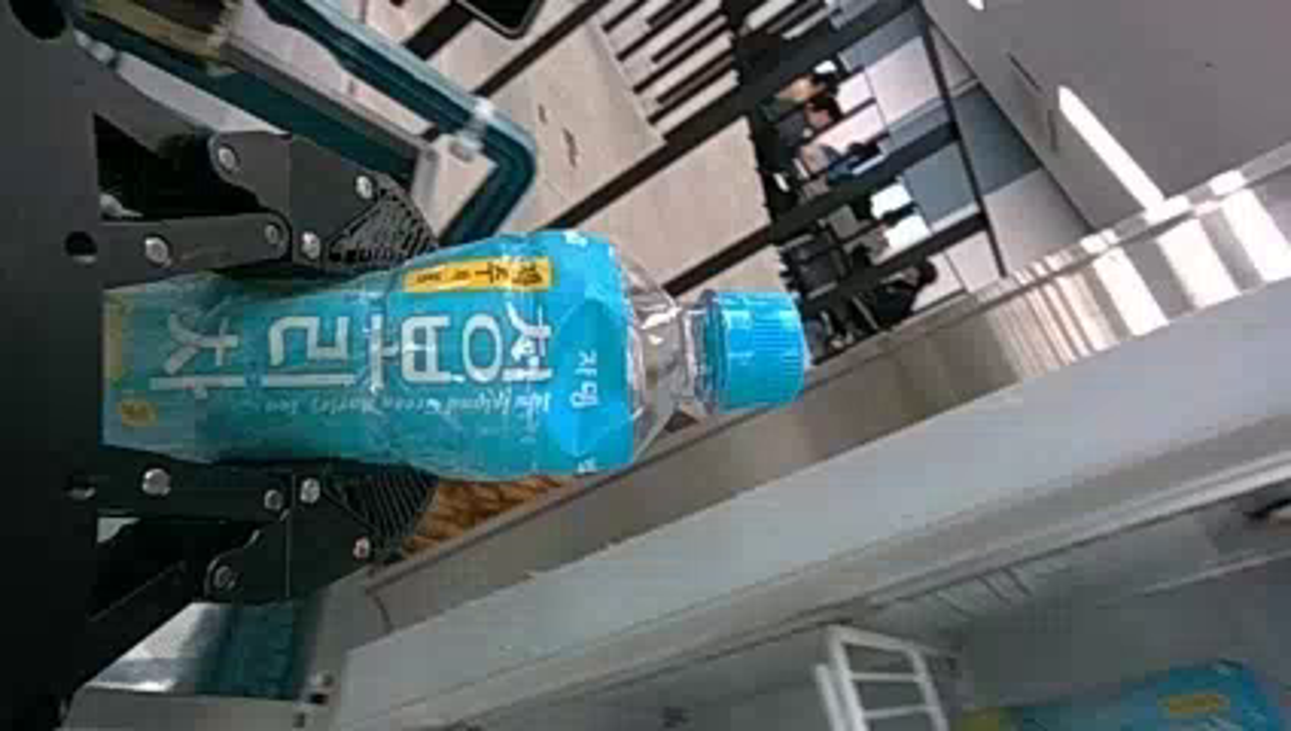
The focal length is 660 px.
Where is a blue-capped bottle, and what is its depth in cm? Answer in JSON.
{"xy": [503, 360], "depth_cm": 14.7}
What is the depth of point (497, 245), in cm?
16.1
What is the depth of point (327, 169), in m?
0.143
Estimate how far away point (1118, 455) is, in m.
0.224
